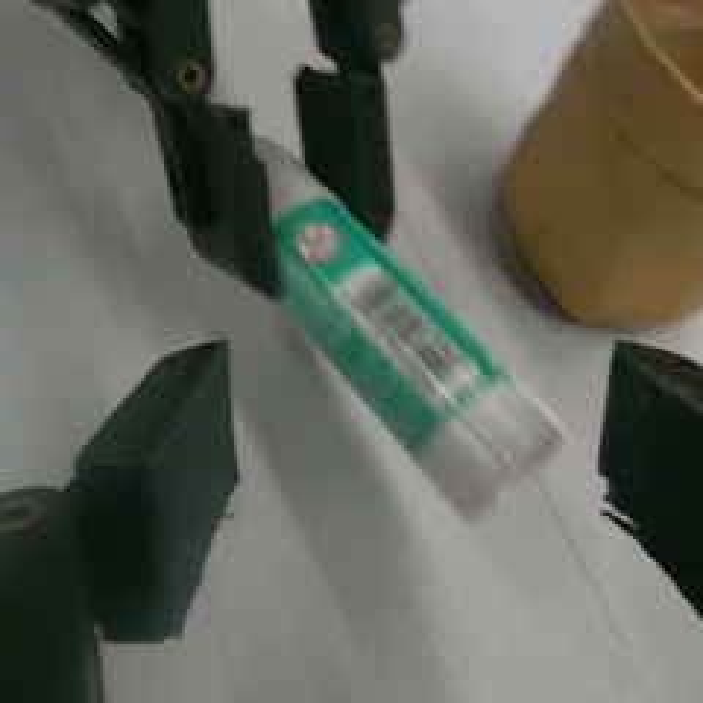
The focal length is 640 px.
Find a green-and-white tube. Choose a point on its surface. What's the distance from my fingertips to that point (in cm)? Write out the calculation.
Where the fingertips would meet: at (412, 388), depth ≈ 11.2 cm
Green-and-white tube: at (455, 411), depth ≈ 11.4 cm
Ahead = object depth − fingertip depth = 11.4 − 11.2 = 0.2 cm
Right of the fingertips ≈ 0.8 cm
Down from the fingertips ≈ 0.4 cm
Total distance = √(ahead² + right² + down²) = √(0.2² + 0.8² + 0.4²) = 0.9 cm
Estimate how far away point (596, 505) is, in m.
0.176
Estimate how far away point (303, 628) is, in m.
0.144
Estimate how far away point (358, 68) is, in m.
0.140
